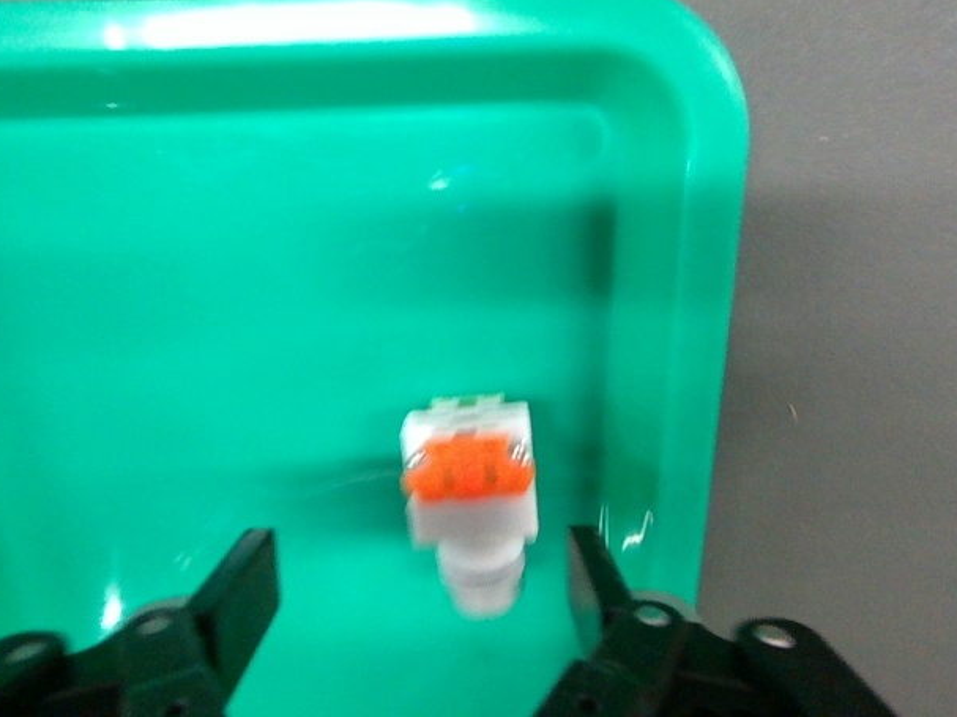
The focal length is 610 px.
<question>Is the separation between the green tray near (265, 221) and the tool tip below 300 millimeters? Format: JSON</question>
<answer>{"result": true}</answer>
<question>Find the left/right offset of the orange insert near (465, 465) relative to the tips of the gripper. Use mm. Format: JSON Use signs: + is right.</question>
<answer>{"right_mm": 11}</answer>
